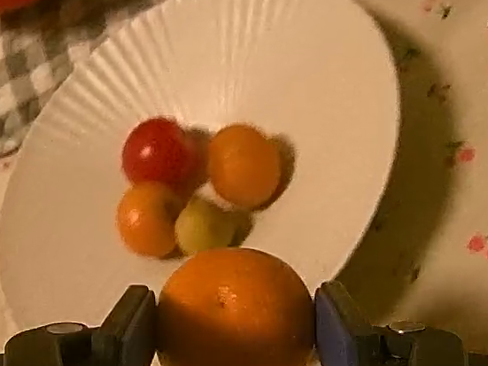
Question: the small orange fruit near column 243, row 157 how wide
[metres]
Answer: 0.032

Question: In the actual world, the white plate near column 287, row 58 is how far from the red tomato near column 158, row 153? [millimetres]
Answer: 76

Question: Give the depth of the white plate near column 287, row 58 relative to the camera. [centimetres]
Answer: 31.2

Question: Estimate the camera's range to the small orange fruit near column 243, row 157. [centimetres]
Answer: 27.9

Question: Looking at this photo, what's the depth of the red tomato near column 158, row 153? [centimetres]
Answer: 31.1

